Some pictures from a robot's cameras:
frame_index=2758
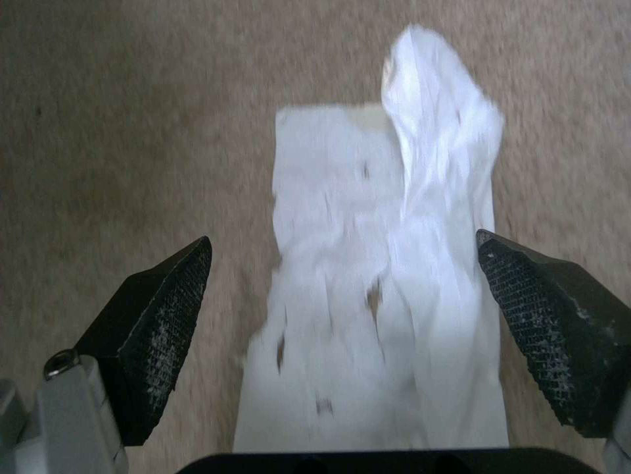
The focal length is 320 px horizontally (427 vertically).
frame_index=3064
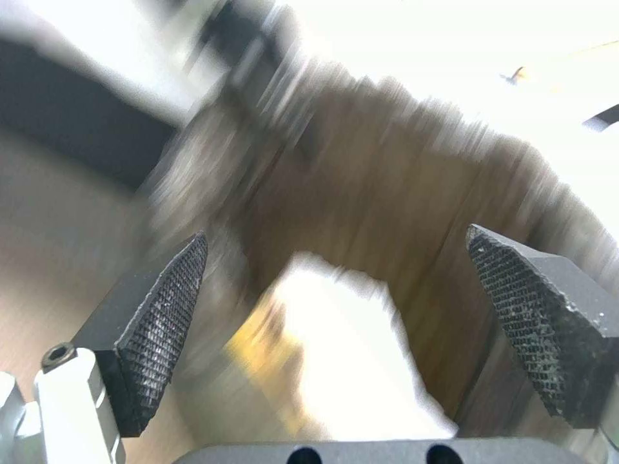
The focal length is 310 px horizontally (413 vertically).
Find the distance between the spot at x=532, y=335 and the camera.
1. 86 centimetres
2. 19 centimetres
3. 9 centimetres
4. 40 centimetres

3

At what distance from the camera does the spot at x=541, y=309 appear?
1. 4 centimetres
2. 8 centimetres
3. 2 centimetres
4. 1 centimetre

2

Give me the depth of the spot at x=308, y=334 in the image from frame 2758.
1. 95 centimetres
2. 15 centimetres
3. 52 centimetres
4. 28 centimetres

2

